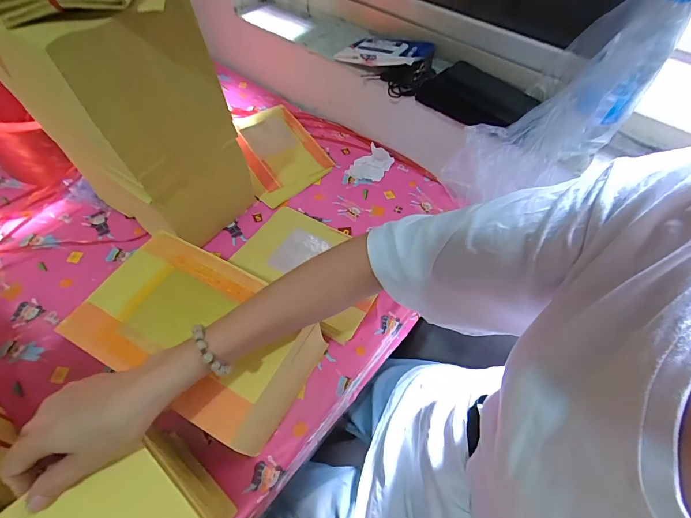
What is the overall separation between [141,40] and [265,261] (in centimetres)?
31.3

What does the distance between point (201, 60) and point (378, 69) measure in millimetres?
334

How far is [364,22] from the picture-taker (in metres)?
0.733

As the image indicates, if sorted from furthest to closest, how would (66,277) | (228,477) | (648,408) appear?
(66,277) > (228,477) > (648,408)

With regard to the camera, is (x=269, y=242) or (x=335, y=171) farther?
(x=335, y=171)

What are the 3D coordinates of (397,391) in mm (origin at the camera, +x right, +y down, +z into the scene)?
(92, 233, 608)

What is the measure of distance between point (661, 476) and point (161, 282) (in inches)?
17.63

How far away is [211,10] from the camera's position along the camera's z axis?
0.839 meters

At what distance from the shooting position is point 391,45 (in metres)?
0.628

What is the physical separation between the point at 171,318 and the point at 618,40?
626mm

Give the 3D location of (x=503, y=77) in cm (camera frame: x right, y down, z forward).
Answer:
(27.6, -31.7, 60.7)

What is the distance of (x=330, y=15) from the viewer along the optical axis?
77.6cm

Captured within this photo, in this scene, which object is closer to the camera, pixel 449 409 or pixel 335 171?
pixel 449 409

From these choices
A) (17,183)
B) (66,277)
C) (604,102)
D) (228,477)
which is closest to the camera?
(228,477)

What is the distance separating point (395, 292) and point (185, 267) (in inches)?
10.19

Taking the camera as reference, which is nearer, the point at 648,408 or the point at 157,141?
the point at 648,408

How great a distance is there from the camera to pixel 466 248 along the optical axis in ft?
0.923

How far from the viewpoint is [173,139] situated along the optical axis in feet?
1.483

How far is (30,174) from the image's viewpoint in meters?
0.620

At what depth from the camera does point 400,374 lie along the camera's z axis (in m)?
0.649

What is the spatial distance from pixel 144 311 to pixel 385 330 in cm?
31.1

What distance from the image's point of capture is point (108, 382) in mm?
282

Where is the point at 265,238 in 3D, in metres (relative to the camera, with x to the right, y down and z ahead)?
(-0.132, -0.034, 0.571)
